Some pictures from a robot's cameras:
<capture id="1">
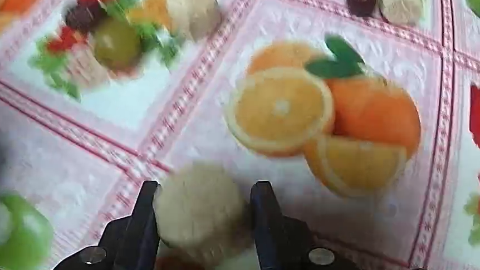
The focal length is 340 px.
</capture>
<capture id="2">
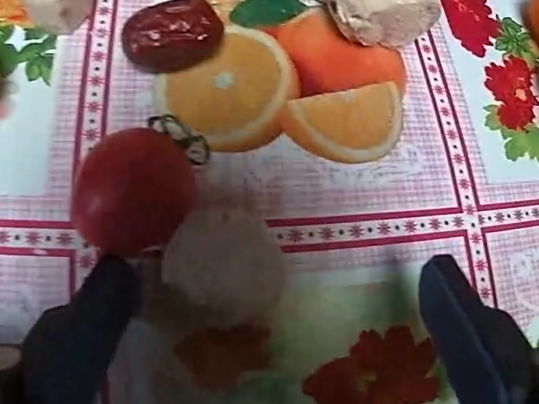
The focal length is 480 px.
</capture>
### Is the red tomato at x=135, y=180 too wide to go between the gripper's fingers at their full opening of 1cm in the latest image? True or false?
true

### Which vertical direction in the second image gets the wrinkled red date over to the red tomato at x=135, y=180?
down

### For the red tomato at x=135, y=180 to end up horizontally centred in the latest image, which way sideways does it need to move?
right

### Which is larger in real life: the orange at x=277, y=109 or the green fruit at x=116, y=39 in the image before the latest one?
orange

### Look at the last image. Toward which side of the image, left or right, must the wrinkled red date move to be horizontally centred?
right

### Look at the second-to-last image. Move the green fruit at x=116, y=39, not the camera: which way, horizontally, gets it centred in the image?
right

